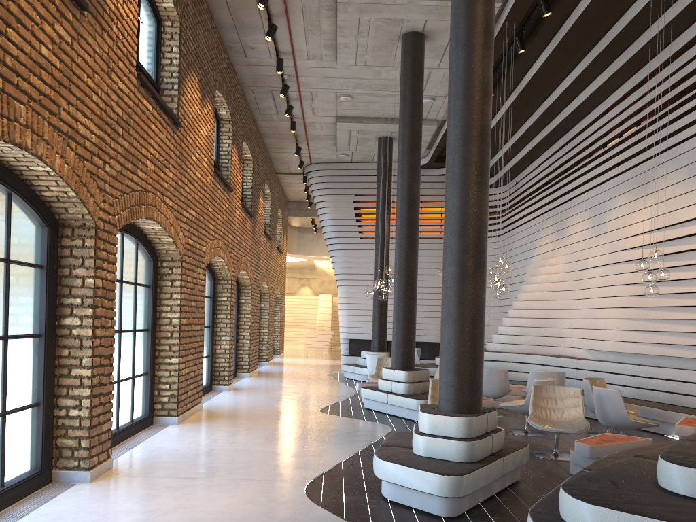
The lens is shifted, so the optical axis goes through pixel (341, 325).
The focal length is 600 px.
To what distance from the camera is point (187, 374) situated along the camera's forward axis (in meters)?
8.47

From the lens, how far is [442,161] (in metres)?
16.8

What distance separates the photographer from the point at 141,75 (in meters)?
6.00

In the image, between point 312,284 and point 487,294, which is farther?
point 312,284

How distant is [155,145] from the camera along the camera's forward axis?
669 cm

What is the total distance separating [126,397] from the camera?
23.3ft

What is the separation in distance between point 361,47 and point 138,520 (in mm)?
8485

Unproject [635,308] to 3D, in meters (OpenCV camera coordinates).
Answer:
(4.55, -0.27, 9.27)

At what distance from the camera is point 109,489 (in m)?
4.97

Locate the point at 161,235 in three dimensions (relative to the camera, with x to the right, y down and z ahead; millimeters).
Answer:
(-2216, -1114, 7392)

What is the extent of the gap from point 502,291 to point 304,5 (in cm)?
520

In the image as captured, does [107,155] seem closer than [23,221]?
No

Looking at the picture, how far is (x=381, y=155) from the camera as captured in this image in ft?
44.4

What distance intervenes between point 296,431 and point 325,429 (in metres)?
0.43

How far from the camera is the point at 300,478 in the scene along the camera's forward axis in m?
5.49

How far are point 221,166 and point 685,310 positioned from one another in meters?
8.17

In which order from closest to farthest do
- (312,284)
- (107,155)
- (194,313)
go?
(107,155) → (194,313) → (312,284)

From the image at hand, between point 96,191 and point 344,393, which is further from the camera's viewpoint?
point 344,393

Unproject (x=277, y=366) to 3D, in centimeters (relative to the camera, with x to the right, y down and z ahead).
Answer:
(-194, 123, 1836)

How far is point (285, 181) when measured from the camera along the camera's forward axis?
2052cm

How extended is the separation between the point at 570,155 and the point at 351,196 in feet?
24.0

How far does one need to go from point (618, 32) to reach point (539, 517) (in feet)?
25.2

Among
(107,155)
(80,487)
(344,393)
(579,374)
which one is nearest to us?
(80,487)
